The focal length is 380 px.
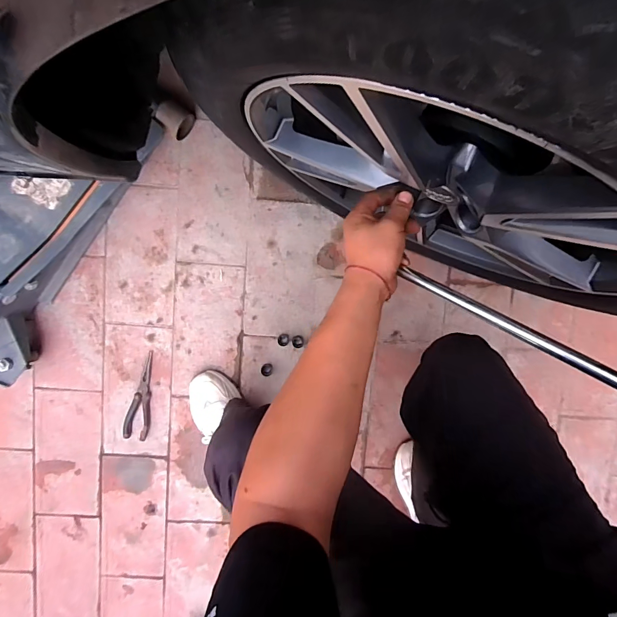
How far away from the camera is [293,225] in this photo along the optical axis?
82.9 centimetres

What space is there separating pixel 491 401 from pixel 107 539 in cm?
90.6

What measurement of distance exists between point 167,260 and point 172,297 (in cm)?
7.9

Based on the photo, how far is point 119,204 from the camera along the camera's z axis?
81.0cm

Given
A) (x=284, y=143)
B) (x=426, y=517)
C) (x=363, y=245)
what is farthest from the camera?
(x=426, y=517)

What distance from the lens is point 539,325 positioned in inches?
34.90

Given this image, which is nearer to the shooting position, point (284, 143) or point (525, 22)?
point (525, 22)

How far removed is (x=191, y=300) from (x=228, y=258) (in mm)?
123

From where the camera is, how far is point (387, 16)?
19.2 cm

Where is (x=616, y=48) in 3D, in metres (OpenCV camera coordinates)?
(0.127, -0.107, 0.158)

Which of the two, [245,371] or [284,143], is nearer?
[284,143]

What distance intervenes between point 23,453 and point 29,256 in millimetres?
456

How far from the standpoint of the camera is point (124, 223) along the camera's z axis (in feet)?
2.695

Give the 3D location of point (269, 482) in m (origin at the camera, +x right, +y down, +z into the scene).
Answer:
(-0.033, 0.145, 0.319)

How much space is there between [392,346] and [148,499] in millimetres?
662

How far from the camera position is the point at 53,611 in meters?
0.943

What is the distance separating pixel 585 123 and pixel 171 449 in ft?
2.999

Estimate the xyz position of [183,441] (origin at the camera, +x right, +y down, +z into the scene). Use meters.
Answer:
(-0.287, 0.304, 0.875)

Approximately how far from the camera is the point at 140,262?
822 millimetres

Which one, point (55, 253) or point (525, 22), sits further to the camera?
point (55, 253)

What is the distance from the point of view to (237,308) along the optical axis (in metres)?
0.844

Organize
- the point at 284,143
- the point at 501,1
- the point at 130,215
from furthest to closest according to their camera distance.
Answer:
the point at 130,215 > the point at 284,143 > the point at 501,1

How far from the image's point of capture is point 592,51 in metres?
0.162
